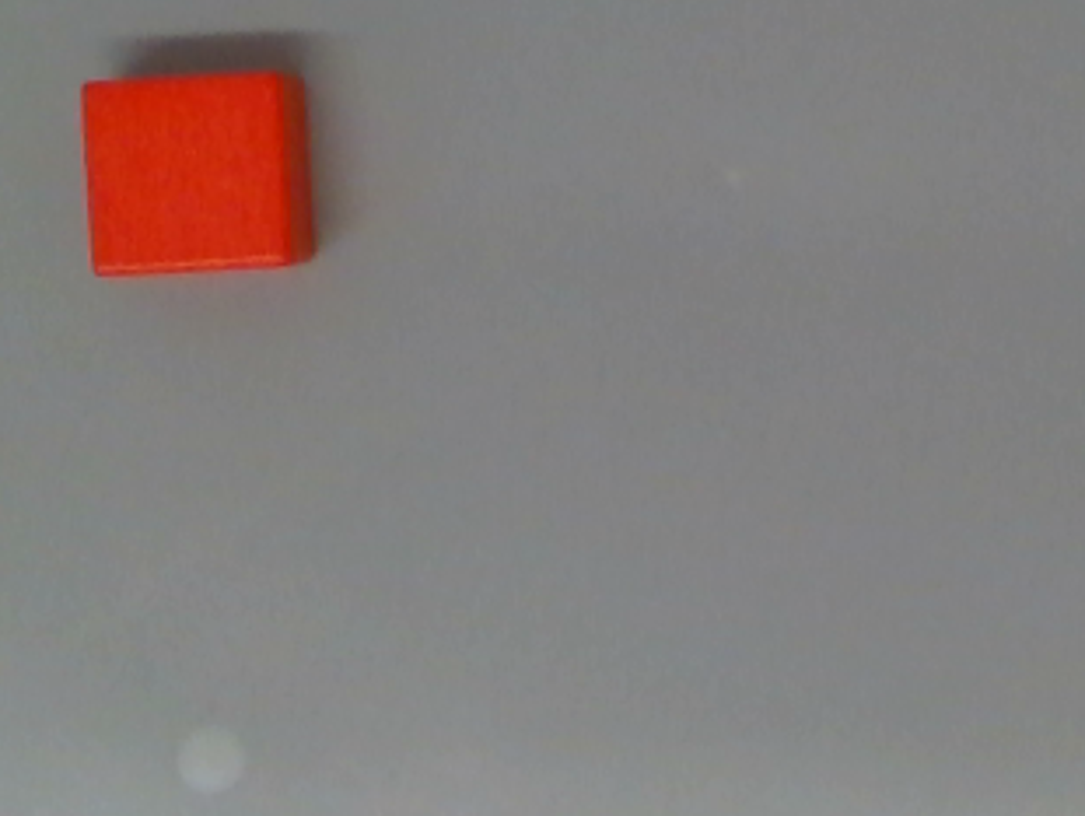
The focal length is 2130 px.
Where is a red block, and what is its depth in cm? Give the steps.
Position in the image: (197, 159)
Edges: (90, 180), (306, 165)
Span in pixels = √((306 − 90)² + (180 − 165)²) = 217 px
Actual span ≈ 4.7 cm
Distance = focal length × actual span / span in pixels = 2130 × 4.7 / 217 = 46.1 cm
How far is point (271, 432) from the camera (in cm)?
50.1
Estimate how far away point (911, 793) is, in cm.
49.9
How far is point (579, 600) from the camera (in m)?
0.500
